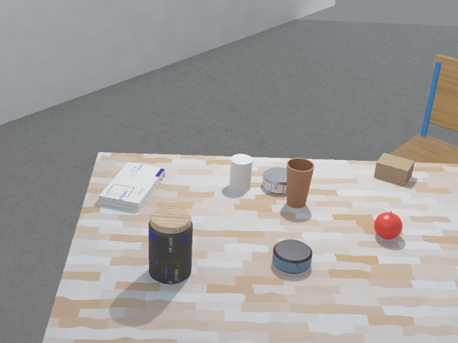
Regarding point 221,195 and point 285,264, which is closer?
point 285,264

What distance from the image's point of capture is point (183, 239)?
138.8cm

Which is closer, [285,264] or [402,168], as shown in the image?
[285,264]

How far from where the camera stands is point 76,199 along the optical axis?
345.5cm

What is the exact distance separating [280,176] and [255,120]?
258.9 cm

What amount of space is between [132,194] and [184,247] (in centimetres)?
34.0

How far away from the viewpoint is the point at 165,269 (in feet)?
4.635

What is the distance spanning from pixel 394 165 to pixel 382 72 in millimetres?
3483

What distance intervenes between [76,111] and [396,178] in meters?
2.880

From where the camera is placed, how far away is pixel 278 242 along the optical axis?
1532 mm

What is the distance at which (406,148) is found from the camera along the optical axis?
10.152 feet

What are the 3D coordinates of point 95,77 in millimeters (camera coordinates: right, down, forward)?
(-874, -616, 4573)

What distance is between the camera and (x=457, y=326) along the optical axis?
137.1cm

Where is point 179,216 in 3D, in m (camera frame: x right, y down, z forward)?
(-0.098, 0.091, 1.403)

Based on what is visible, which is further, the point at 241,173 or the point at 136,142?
the point at 136,142

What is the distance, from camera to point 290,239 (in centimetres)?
153.8

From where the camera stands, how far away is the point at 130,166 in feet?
5.934
